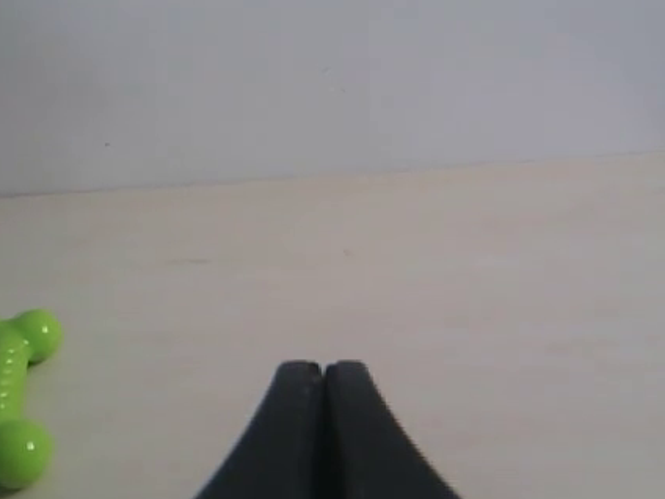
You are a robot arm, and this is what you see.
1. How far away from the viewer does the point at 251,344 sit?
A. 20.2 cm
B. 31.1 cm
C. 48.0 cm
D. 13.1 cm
C. 48.0 cm
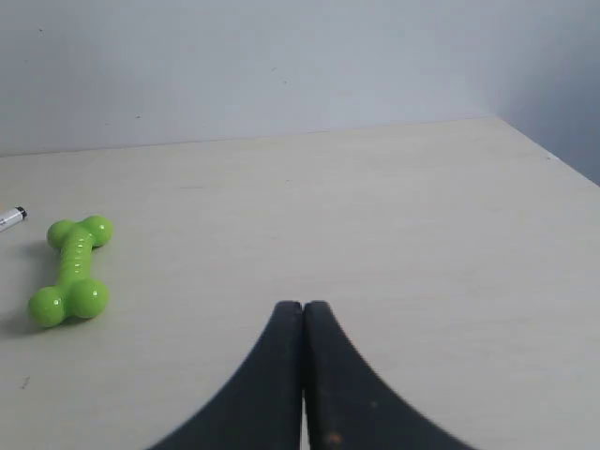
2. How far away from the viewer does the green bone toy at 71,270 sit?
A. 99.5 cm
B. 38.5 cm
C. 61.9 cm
B. 38.5 cm
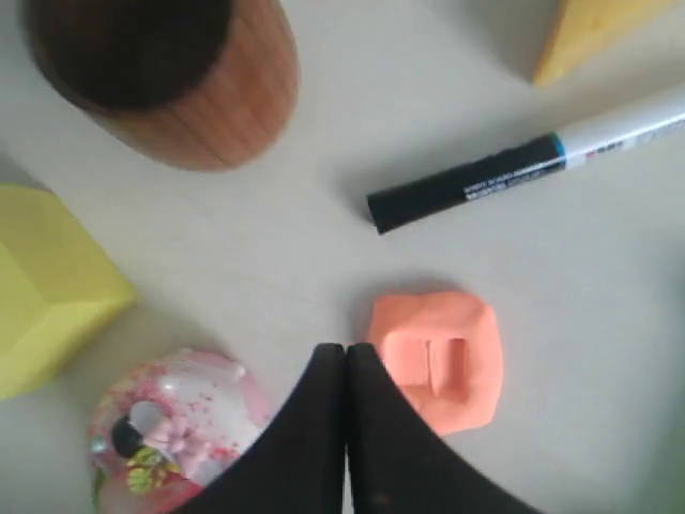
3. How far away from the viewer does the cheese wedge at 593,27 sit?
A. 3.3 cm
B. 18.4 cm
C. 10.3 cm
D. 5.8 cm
B. 18.4 cm
